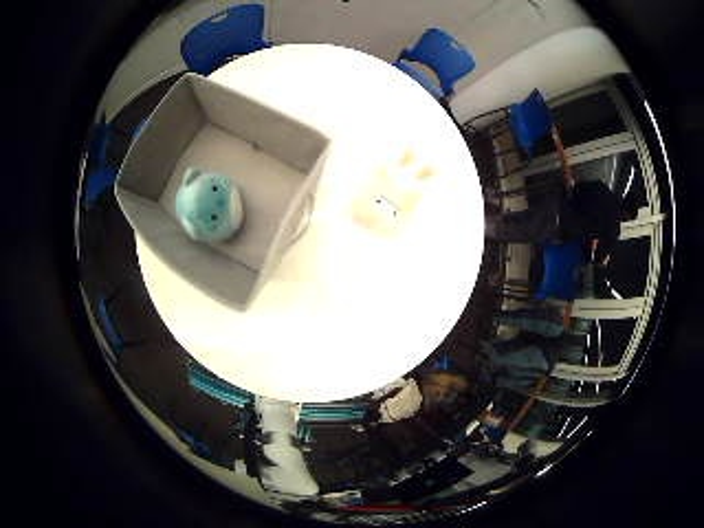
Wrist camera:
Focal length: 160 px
Query: How far is the point at column 326, row 205 away from the point at column 320, row 346 in inches? Leave out the unit.
Result: 12.1
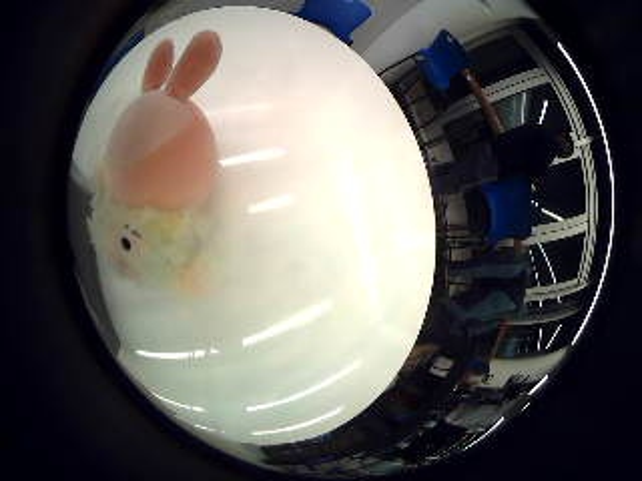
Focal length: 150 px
Query: How far is the point at column 348, row 141 away from the point at column 235, row 193 in inches? Leave out the unit.
Result: 6.2
